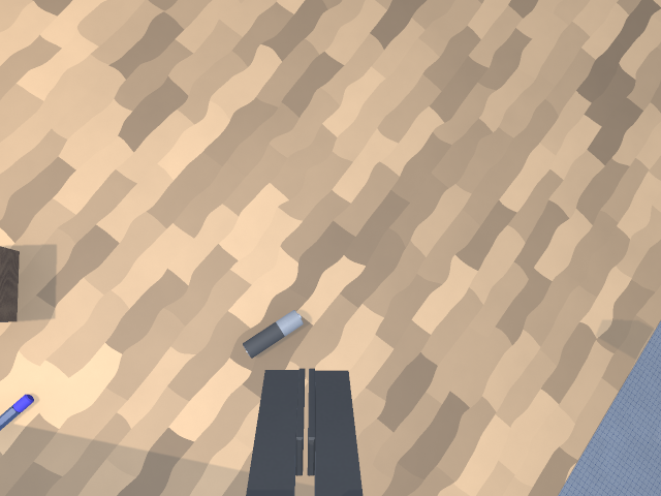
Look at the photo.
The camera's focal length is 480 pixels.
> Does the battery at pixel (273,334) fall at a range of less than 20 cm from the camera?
no
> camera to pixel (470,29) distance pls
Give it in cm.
46.8
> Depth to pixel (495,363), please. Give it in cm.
42.4
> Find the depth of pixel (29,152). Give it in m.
0.395
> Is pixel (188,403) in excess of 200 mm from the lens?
yes
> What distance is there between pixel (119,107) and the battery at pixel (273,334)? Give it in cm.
23.1
